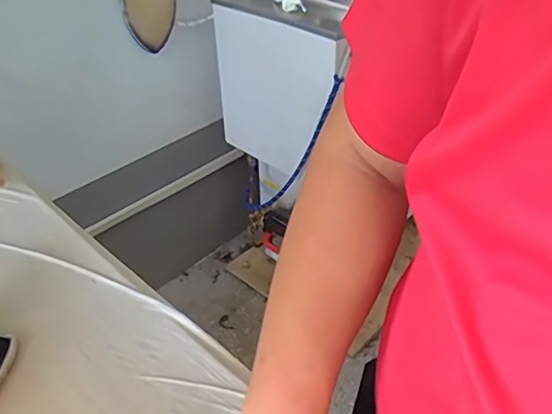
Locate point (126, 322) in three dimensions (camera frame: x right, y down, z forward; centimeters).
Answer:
(-16.3, 12.7, 59.0)

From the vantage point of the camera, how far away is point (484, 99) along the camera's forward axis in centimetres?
24.7

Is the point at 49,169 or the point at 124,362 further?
the point at 49,169

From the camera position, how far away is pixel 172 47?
1.243m

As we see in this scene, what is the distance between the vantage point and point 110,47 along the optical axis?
1.156m

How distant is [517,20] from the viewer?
0.737 feet

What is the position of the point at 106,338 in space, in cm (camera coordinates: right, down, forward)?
(-18.0, 14.1, 57.3)

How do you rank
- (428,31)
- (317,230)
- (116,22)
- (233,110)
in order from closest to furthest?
(428,31), (317,230), (116,22), (233,110)

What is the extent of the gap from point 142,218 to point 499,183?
1.298 m

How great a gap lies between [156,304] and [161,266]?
3.300 feet

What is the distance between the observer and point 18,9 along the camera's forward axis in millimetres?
963

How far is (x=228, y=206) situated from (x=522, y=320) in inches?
57.31

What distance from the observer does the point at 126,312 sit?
601 millimetres

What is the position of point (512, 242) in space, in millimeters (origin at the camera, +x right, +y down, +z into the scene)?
(111, 17, 245)

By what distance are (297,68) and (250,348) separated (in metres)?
0.780

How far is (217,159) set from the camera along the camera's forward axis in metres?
1.553

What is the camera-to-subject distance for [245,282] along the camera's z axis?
66.00 inches

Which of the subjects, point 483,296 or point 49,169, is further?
point 49,169

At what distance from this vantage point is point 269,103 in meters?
1.447

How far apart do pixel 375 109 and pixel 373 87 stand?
0.015m

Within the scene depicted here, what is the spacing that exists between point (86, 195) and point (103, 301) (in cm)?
75.6

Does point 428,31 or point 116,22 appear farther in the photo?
point 116,22

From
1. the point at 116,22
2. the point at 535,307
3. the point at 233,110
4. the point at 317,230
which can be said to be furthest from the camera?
the point at 233,110
